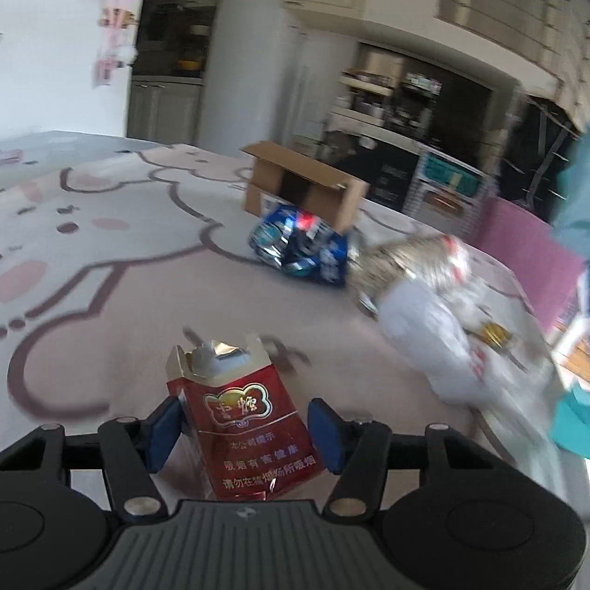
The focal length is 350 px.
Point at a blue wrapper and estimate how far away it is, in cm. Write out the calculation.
Location: (291, 239)
Edge pixels: (258, 224), (346, 266)
Apparent size = sqrt((346 - 258)^2 + (266 - 224)^2) = 98 px
Physical size ≈ 8.8 cm
Distance = focal length * physical size / apparent size = 350 * 8.8 / 98 = 31.4 cm
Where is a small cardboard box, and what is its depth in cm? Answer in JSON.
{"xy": [333, 184], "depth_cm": 32.4}
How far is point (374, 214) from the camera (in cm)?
53.0
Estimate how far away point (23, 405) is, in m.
0.165
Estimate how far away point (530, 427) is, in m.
0.213
